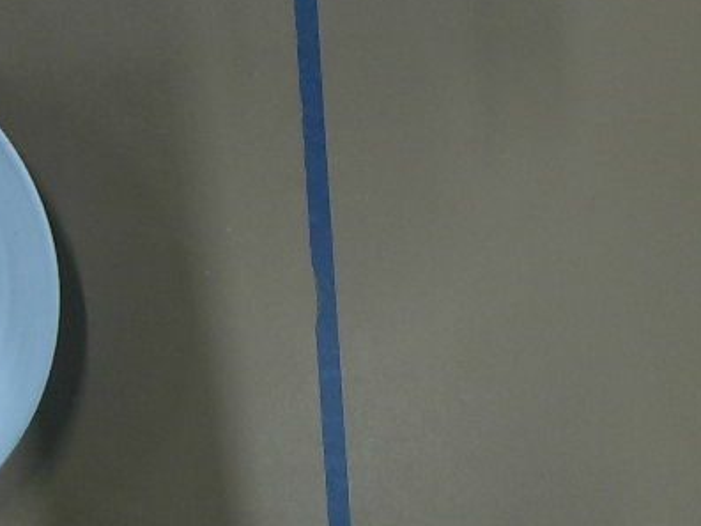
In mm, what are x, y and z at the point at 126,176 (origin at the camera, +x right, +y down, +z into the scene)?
(-98, -38, 355)

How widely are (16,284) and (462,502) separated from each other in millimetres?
220

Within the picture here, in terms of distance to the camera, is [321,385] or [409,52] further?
[321,385]

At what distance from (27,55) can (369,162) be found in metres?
0.155

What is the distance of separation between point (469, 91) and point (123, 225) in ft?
0.534

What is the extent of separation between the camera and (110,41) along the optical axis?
34.6 cm

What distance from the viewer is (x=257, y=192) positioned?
1.170ft

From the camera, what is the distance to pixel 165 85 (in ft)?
1.145

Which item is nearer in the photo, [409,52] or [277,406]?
[409,52]

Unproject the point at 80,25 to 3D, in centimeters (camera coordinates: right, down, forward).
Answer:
(-11.6, -10.2, 34.5)

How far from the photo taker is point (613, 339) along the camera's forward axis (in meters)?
0.368

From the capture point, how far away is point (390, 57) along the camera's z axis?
1.142 feet

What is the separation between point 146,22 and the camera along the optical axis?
345mm

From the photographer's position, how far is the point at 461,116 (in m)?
0.352

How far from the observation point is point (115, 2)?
0.343 m

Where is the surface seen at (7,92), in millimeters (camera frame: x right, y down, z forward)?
(-149, -74, 350)

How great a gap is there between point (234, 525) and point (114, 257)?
132 millimetres

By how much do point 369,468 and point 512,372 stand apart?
0.254 ft

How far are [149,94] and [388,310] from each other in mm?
141

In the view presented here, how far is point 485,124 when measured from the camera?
35.3 cm
